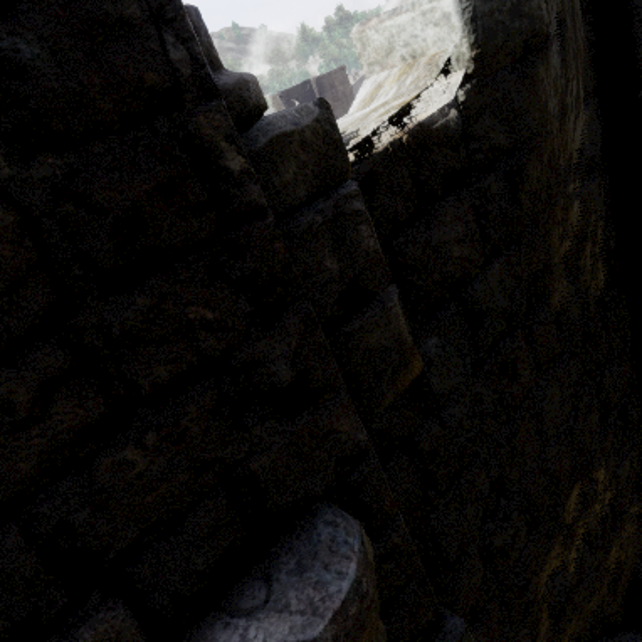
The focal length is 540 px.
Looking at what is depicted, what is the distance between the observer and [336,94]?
2154 inches

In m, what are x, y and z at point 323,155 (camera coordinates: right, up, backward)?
(0.01, 0.60, -1.93)

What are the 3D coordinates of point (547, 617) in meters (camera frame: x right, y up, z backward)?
(1.58, -2.09, -3.86)

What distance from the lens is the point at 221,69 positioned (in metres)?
1.87

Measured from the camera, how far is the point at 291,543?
5.68 feet

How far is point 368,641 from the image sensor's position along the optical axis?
174 centimetres

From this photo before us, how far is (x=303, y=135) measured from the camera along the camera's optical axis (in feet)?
6.10

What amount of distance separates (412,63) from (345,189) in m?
1.31

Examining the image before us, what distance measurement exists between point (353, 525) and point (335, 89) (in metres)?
58.1

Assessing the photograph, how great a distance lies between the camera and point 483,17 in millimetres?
2651

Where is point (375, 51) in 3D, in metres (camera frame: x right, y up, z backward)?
(0.30, 1.52, -3.02)

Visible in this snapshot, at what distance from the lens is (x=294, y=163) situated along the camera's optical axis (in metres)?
1.85

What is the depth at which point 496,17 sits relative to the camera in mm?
2722

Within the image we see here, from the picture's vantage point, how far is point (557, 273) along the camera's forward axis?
3501 mm
